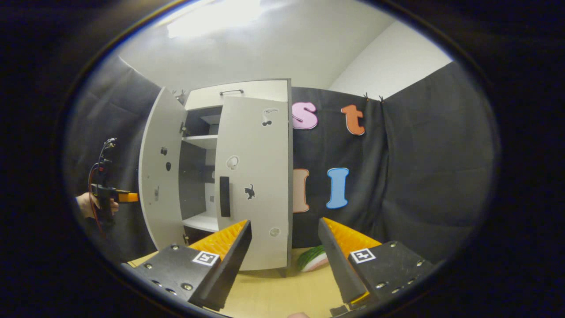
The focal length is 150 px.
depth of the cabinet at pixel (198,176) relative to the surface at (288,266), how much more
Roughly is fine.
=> 0.26 m.
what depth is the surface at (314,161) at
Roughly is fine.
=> 0.92 m.
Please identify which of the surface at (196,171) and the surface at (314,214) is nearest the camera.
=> The surface at (196,171).
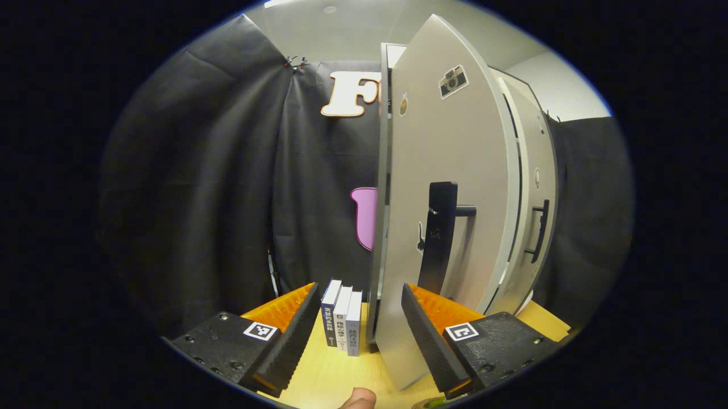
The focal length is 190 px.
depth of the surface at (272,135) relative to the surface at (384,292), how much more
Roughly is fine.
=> 0.24 m.
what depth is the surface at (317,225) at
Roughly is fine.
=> 0.67 m.
